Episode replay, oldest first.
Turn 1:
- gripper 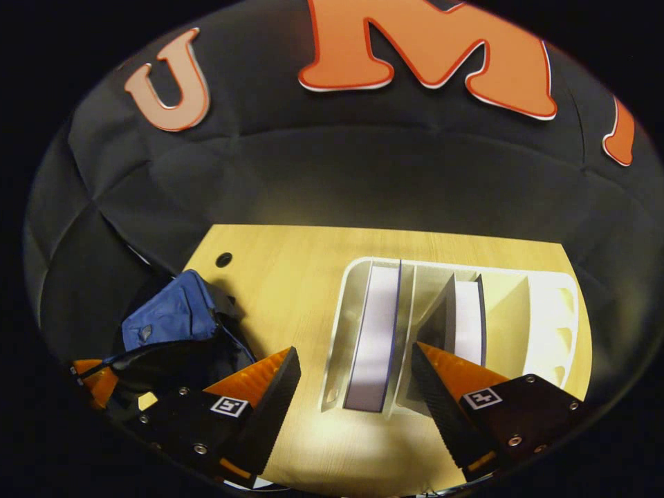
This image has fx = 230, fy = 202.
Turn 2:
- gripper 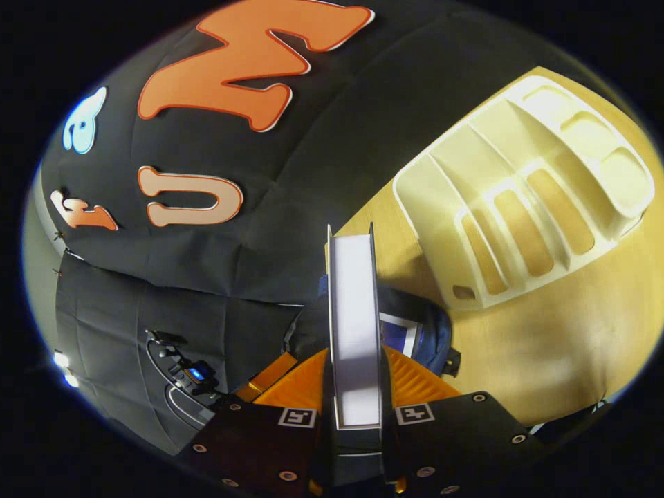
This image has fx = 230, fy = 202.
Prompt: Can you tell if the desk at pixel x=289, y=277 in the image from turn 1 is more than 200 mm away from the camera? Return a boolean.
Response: true

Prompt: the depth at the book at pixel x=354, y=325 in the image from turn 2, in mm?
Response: 138

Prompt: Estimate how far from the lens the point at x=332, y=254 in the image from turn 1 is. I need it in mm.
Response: 521

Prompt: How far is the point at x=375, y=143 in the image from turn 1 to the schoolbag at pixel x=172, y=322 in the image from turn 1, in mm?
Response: 522

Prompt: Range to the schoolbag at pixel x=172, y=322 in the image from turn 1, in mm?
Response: 336

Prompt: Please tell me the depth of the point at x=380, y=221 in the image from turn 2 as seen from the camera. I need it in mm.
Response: 639

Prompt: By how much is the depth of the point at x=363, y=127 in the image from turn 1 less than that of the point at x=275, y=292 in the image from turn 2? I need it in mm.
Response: 646

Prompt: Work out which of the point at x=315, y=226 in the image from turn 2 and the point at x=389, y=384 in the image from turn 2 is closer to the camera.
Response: point at x=389, y=384 in the image from turn 2

